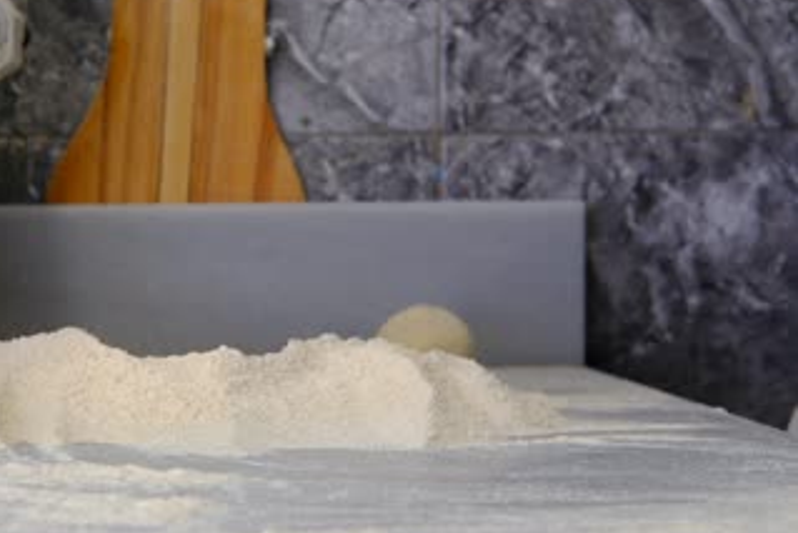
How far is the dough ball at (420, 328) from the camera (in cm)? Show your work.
Opposite edges: (378, 329), (475, 343)
Actual size ~ 12.0 cm
Size in the image = sqrt((475 - 378)**2 + (343 - 329)**2) = 98 px
Focal length ~ 1310 px
Distance = focal length * actual size / size in the image = 1310 * 12.0 / 98 = 160.4 cm
